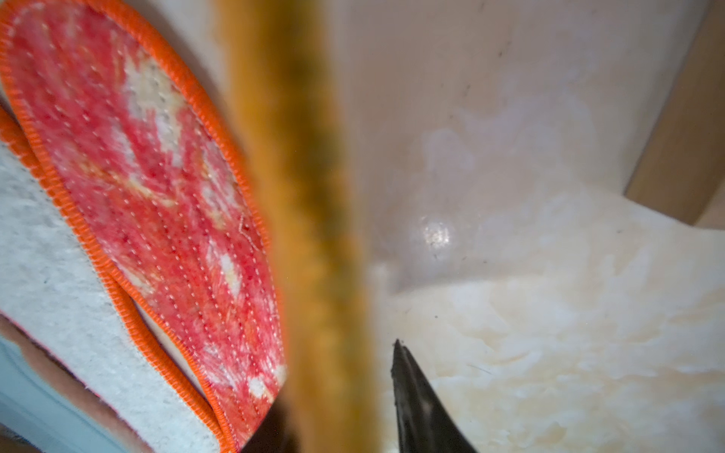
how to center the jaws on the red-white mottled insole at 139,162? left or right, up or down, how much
Roughly 76 millimetres to the left and 64 millimetres up.
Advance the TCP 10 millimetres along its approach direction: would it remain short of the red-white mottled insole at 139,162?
Yes.
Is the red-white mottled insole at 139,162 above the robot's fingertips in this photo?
Yes.
